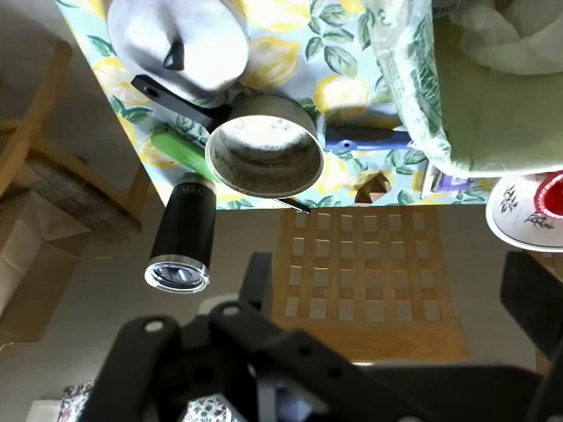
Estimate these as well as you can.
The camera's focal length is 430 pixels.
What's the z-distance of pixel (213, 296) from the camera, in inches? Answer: 59.6 inches
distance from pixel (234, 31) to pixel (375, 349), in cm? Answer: 63.5 centimetres
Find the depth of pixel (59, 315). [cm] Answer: 160.8 centimetres
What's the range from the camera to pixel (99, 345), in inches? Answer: 59.1 inches
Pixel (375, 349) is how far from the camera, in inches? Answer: 32.9 inches
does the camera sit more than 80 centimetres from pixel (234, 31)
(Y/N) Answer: N
